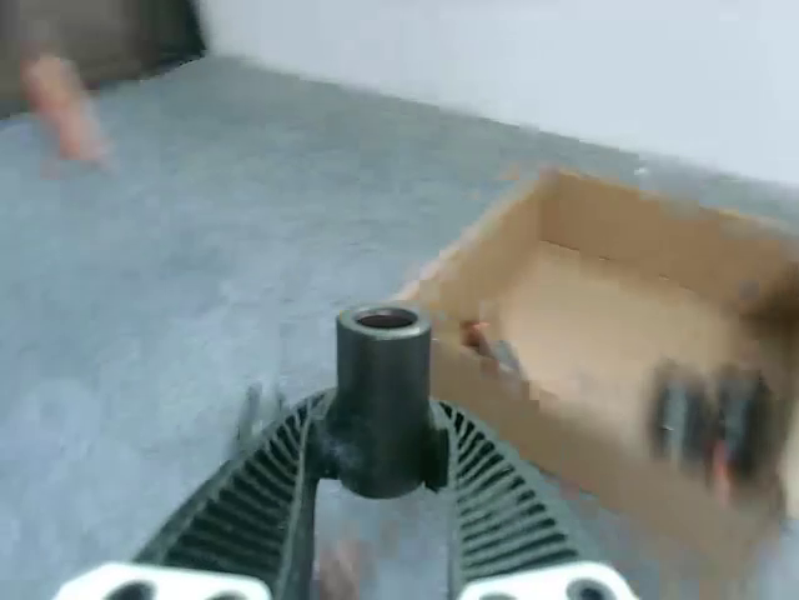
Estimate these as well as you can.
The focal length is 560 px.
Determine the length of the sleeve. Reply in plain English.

Somewhere around 3.8 cm.

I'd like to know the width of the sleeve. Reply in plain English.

It measures about 1.8 cm.

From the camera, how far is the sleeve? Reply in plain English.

The sleeve sits about 10.3 cm away.

